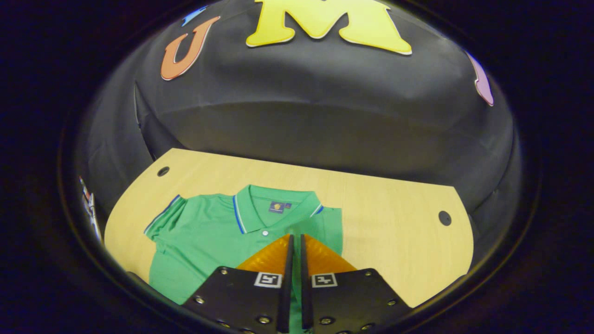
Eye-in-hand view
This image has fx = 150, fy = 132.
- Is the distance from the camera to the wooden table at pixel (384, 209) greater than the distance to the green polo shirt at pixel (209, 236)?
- Yes.
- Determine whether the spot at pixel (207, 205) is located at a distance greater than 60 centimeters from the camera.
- No.
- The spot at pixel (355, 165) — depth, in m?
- 0.357 meters.
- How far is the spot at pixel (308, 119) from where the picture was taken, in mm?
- 300 millimeters.
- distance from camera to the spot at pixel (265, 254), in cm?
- 9.6 centimeters.
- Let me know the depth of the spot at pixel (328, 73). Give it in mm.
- 218 millimeters.
